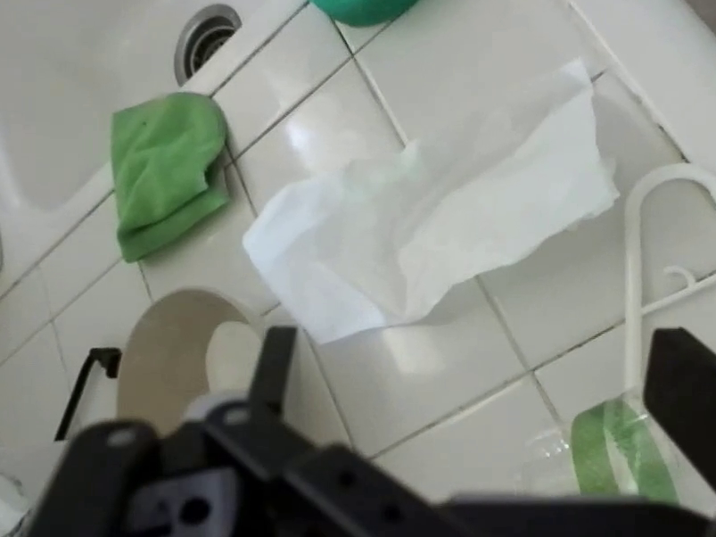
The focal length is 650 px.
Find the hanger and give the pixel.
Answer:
(632,292)

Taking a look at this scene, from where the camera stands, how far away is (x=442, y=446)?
34.9 centimetres

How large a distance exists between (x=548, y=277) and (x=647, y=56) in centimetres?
11.8

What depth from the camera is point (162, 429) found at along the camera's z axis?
1.305 feet

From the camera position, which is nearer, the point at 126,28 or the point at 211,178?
the point at 211,178

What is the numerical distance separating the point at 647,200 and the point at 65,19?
756mm

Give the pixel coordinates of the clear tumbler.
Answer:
(595, 448)

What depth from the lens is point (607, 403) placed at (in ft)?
1.01

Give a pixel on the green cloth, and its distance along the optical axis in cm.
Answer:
(162,168), 45.8 cm

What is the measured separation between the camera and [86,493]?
3.69 inches

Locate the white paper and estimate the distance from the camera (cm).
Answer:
(439, 221), 35.1 cm

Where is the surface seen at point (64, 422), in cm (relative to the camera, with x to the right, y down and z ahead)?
(-22.7, 11.9, 50.2)

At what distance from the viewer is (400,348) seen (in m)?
0.37

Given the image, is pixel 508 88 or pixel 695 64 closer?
pixel 695 64

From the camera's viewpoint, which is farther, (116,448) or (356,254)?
(356,254)

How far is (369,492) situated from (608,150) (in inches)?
11.09

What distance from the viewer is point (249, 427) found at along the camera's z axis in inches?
4.38

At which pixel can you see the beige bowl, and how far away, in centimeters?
(162, 345), 40.4 centimeters

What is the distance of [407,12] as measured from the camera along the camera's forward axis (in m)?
0.40

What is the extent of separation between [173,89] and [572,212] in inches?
25.60

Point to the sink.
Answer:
[56, 96]

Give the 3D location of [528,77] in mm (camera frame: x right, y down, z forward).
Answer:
(91, -103, 353)

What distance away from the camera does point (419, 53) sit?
39.1cm
